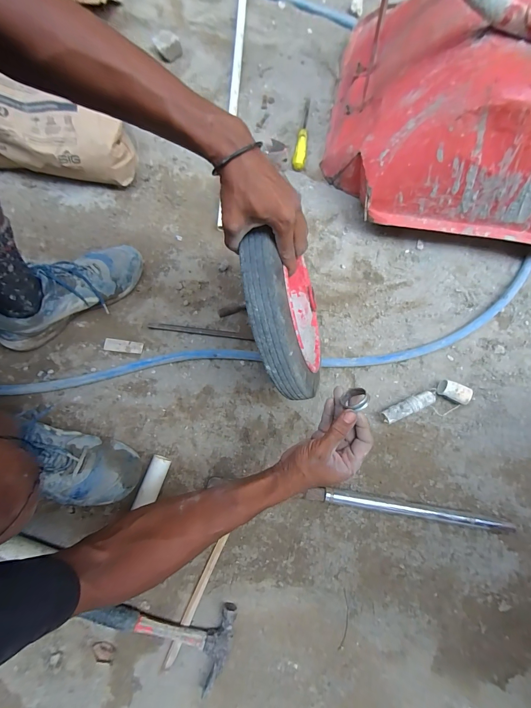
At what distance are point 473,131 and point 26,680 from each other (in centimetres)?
110.8

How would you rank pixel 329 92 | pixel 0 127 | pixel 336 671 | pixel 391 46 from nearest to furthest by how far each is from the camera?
1. pixel 336 671
2. pixel 0 127
3. pixel 391 46
4. pixel 329 92

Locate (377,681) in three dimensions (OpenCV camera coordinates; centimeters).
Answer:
(17.5, 51.2, 47.6)

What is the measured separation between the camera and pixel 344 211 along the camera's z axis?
703 mm

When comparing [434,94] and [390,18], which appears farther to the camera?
[390,18]

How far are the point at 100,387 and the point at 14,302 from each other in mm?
189

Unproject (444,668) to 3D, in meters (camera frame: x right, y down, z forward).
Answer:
(0.285, 0.501, 0.486)

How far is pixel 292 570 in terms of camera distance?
1.671 feet

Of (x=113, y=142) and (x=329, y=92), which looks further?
(x=329, y=92)

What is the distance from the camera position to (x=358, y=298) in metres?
0.642

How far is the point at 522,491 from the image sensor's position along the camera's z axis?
21.98 inches

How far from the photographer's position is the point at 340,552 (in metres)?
0.521

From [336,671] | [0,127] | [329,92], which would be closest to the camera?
[336,671]

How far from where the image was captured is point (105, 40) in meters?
0.256

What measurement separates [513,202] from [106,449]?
0.844 m

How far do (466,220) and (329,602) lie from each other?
0.749 meters

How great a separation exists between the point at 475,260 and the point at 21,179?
39.41 inches

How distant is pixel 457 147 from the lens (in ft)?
1.730

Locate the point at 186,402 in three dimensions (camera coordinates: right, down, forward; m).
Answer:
(-0.148, 0.090, 0.571)

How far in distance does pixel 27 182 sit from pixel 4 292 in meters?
0.357

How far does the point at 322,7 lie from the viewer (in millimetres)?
824

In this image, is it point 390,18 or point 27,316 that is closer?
point 27,316

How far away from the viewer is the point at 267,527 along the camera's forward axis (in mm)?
525
